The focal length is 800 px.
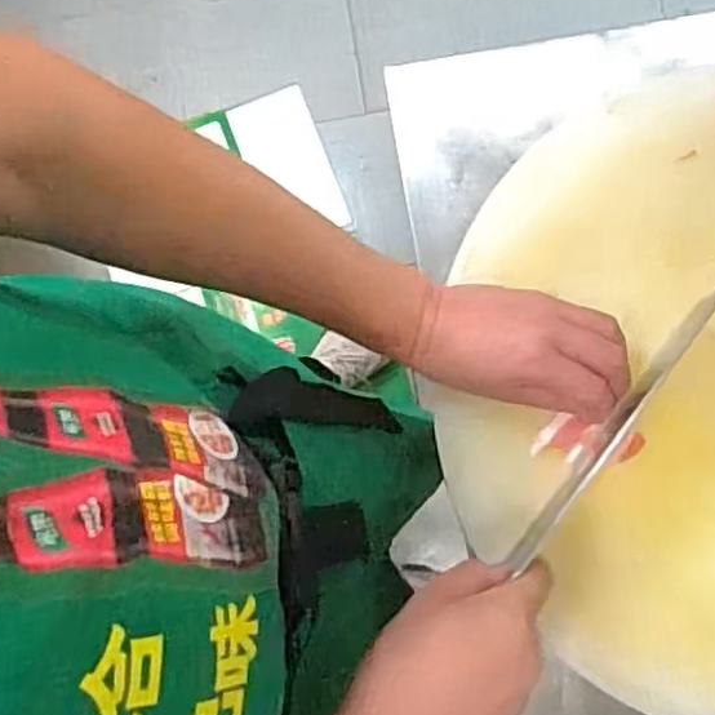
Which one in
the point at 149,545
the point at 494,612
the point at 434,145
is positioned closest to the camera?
the point at 149,545

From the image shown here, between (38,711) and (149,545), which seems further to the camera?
(149,545)

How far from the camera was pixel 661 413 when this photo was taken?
20.74 inches

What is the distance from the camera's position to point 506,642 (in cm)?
40.6

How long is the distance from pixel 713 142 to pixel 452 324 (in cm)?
23.8

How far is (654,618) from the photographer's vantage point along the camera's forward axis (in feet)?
1.71

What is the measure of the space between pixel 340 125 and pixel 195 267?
3.832ft

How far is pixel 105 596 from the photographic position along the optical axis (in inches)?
11.12

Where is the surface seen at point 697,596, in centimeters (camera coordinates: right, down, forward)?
(22.5, 15.7, 51.7)

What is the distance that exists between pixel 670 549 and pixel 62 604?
39.4cm

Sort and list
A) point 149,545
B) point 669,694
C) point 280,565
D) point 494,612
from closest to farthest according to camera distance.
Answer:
point 149,545 < point 280,565 < point 494,612 < point 669,694

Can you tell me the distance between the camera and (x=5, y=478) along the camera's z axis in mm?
266

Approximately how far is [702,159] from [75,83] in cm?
40.9

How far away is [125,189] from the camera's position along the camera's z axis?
38.2 centimetres

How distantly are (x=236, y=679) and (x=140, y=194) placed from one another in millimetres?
215

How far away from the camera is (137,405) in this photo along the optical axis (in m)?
0.34

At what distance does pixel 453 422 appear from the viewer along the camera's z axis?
21.61 inches

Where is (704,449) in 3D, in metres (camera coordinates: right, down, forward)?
(0.235, 0.062, 0.519)

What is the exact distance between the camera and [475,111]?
24.47 inches

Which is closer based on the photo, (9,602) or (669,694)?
(9,602)

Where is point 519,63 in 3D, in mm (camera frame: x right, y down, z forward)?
(130, -237, 608)

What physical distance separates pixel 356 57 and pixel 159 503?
4.633ft

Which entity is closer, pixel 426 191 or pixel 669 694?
pixel 669 694
